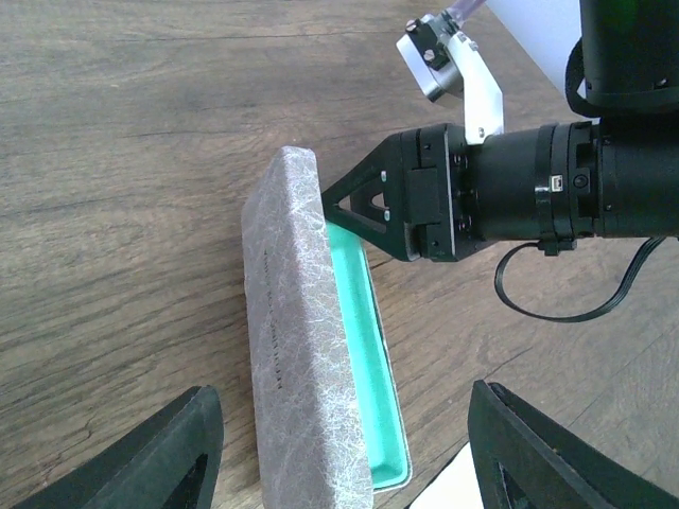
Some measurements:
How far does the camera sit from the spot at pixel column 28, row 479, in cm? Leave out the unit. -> 17.3
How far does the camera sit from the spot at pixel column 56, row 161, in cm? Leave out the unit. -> 24.0
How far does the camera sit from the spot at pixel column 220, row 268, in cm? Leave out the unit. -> 24.9
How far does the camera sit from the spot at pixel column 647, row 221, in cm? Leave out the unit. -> 17.3
